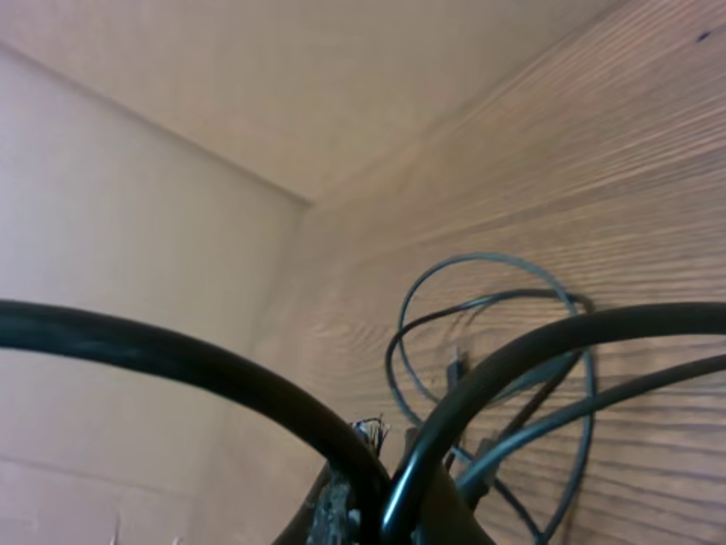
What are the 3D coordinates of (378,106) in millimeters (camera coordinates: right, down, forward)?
(21, -204, 602)

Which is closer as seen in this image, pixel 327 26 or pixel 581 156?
pixel 581 156

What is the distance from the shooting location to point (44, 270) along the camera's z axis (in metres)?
0.902

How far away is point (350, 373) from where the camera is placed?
1.752ft

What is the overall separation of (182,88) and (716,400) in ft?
2.511

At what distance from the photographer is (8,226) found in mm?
889

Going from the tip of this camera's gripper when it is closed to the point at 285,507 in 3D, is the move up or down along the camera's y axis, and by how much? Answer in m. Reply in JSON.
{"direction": "down", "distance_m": 0.226}

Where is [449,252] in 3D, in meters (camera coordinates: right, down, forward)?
(0.080, -0.019, 0.443)

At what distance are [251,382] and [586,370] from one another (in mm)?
237

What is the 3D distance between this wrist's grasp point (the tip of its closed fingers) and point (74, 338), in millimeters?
60

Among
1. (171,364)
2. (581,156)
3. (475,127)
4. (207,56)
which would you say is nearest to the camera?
(171,364)

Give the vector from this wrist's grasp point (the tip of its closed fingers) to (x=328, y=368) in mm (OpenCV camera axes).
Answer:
(-46, 81, 499)

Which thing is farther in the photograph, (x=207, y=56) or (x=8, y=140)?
(x=8, y=140)

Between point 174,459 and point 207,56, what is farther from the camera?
point 174,459

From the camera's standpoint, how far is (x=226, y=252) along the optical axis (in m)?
1.026

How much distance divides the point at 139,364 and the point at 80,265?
3.245 feet

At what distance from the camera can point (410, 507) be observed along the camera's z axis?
0.210ft

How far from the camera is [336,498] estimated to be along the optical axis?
0.066m

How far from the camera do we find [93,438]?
90.3 cm

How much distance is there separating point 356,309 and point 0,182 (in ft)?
2.360

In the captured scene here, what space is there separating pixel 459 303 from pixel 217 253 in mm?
728

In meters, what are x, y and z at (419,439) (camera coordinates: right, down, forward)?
(0.009, 0.025, 0.073)

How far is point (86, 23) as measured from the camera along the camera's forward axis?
670mm

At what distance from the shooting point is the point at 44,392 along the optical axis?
2.896 ft

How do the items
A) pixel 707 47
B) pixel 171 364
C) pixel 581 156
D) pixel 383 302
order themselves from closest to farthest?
pixel 171 364 → pixel 707 47 → pixel 581 156 → pixel 383 302

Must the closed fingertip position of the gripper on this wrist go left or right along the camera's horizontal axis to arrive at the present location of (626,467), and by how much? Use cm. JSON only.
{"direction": "right", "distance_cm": 11.5}

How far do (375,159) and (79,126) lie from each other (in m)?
0.592
